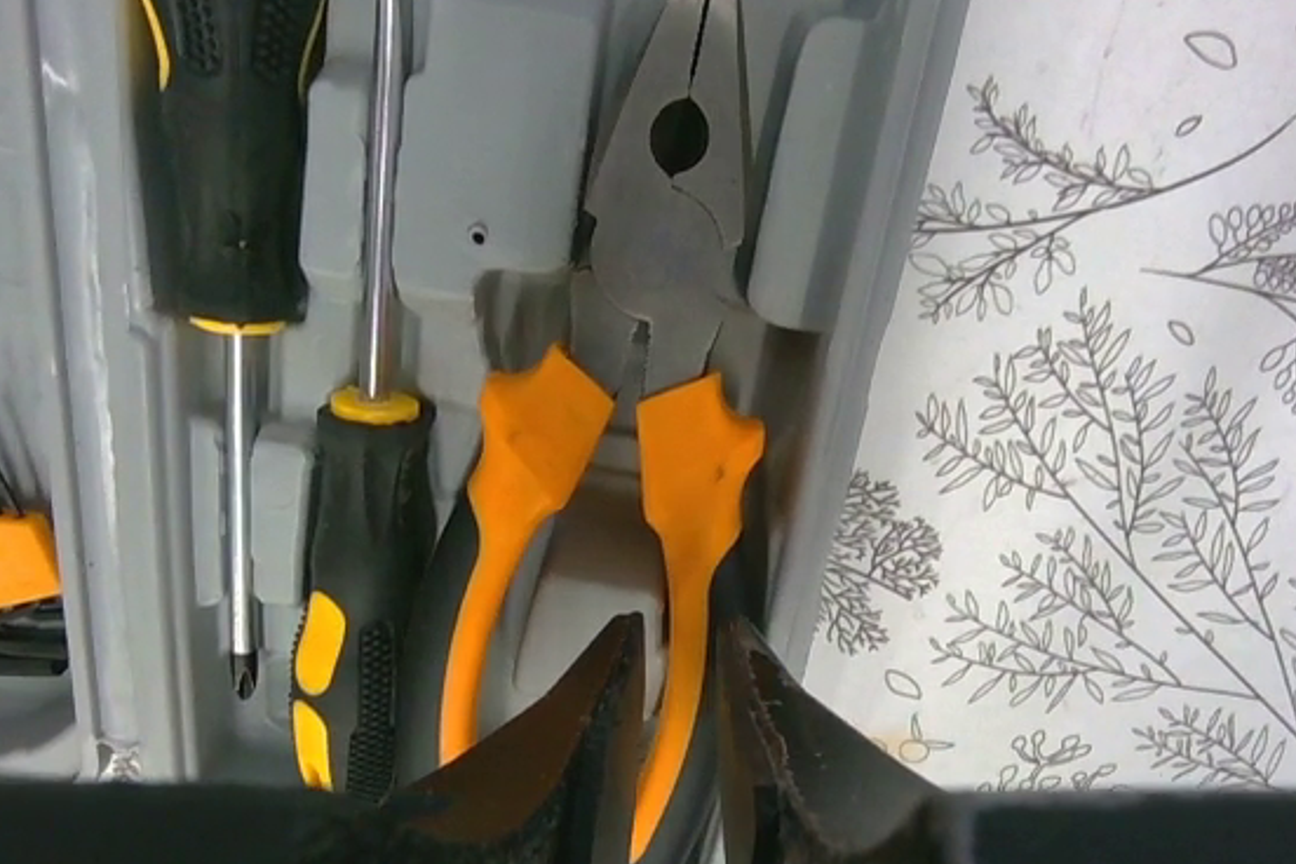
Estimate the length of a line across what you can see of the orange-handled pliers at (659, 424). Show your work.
Physical size ≈ 4.6 cm
Endpoints: (486, 384), (762, 449)
Size in pixels = √((762 - 486)² + (449 - 384)²) = 284 px
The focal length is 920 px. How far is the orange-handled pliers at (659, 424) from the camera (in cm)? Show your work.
Distance = focal length × physical size / size in pixels = 920 × 4.6 / 284 = 14.9 cm
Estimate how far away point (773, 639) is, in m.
0.16
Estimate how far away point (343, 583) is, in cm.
15.7
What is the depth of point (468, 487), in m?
0.15
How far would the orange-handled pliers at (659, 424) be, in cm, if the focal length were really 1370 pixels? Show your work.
Distance = focal length × physical size / size in pixels = 1370 × 4.6 / 284 = 22.2 cm
